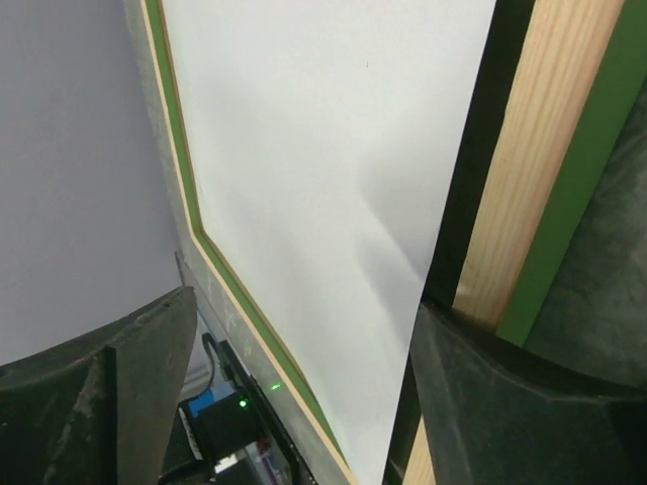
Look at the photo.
<question>Distance between the surface at column 566, row 295 and the surface at column 559, row 424 please
In cm, please. No need to be exact. Write numbers in words.</question>
<answer>seven centimetres</answer>
<question>Give the depth of the surface at column 89, row 181 relative to the camera. In cm, please. No need to be exact. Write numbers in words.</question>
<answer>fifty-seven centimetres</answer>
<question>distance from camera to the surface at column 184, row 55 in cm? No need to be exact. Write numbers in words.</question>
<answer>thirty-one centimetres</answer>
<question>the depth at the surface at column 594, row 364 in cm? No need to be exact. Write numbers in words.</question>
<answer>twelve centimetres</answer>
